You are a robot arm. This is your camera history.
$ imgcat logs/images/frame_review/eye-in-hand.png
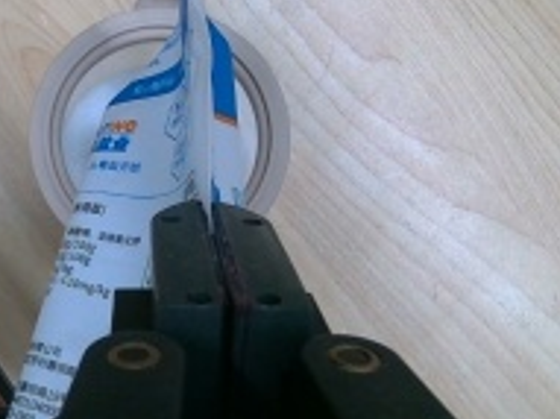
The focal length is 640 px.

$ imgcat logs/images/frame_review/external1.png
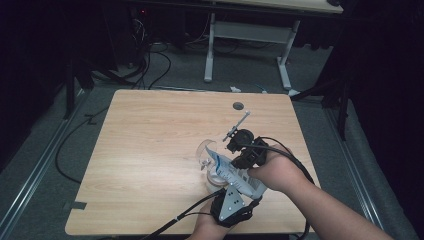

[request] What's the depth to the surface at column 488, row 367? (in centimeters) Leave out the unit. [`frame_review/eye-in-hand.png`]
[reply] 31.4
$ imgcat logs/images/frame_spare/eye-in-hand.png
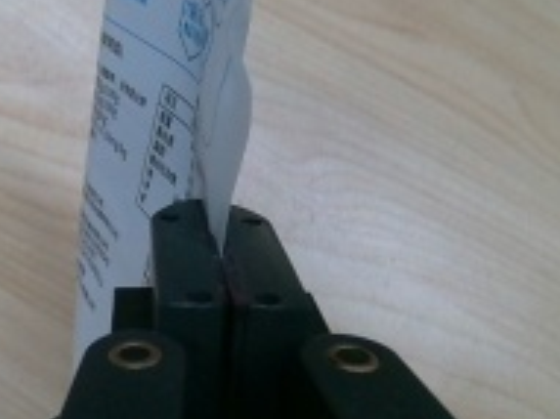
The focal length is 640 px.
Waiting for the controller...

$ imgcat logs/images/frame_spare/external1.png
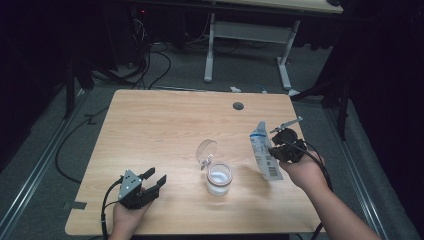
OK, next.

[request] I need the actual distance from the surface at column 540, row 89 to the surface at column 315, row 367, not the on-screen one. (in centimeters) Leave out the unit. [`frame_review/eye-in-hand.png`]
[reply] 28.2
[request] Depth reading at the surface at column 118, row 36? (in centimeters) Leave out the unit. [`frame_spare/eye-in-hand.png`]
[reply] 13.4
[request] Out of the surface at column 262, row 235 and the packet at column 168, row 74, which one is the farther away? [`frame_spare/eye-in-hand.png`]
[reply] packet at column 168, row 74
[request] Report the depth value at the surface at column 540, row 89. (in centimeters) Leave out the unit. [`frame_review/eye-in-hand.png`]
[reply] 32.2
